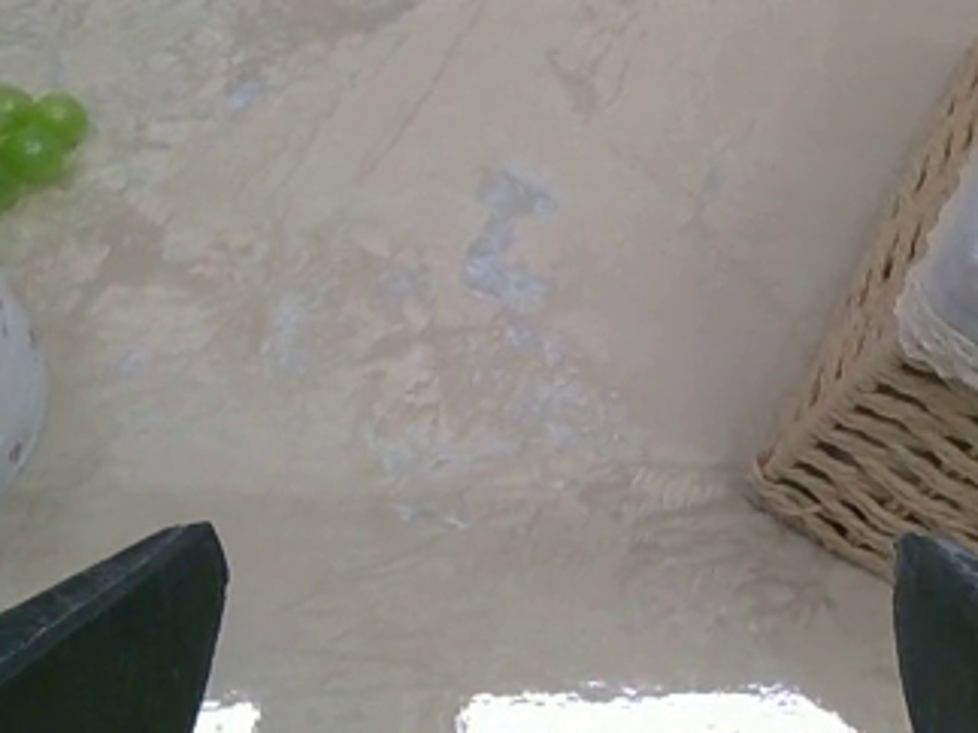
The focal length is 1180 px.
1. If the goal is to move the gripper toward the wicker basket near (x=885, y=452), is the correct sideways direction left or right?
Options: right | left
right
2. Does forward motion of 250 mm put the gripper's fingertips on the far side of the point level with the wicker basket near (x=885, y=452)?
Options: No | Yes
Yes
